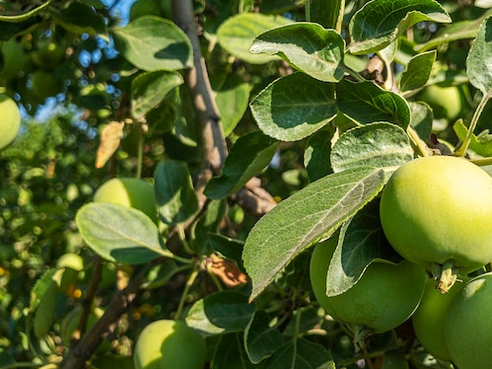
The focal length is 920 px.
1. Can u tell how long the leaf stem seen at (x=471, y=127) is
Give it in centimetres. Just the number.
3.4
2. Tell me the distance from the viewpoint to the green apple seen at (x=445, y=215). Give it in centimetres. Just the number.
39.5
3. please estimate depth for the leaf stem seen at (x=471, y=127)
Give it in centimetres. Just the number.
44.9
4. Could you estimate how far the green leaf seen at (x=306, y=221) is from the camera? Give it in centimetres. Just the number.
39.9
